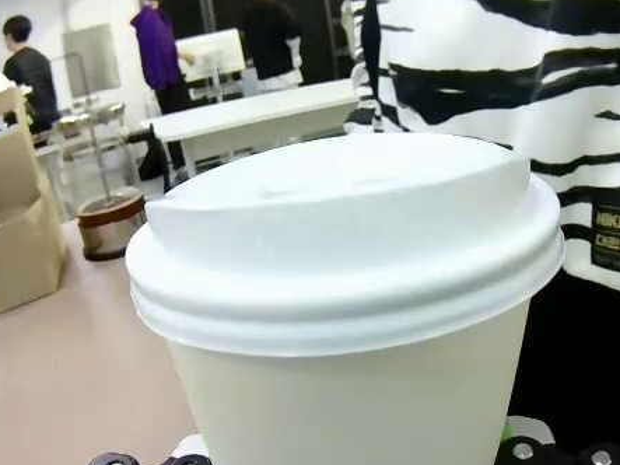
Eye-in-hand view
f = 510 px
Operator: Depth of the spot at pixel (108, 35) from the viewer? Reply in plain English.
Robot: Around 5.62 m.
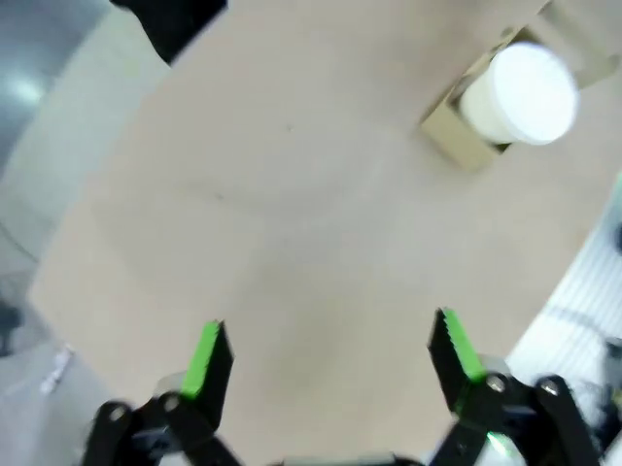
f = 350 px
Operator: Depth of the spot at pixel (596, 370) from the viewer? Reply in plain English.
Robot: Around 1.15 m.
